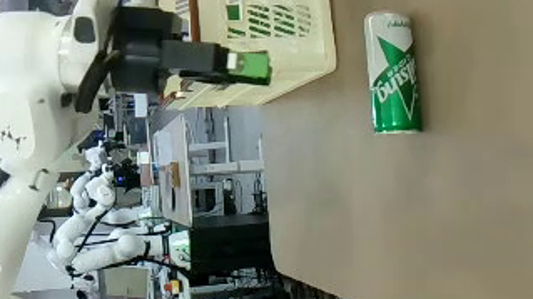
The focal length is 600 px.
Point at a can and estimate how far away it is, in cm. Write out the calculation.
Position in the image: (388, 30)
Edges: (386, 11), (398, 133)
Size in pixels = sqrt((398 - 386)**2 + (133 - 11)**2) = 123 px
Actual size ~ 13.1 cm
Distance from the camera = focal length * actual size / size in pixels = 600 * 13.1 / 123 = 63.9 cm
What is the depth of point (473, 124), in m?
0.550
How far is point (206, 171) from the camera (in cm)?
399.6
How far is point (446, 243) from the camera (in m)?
0.609
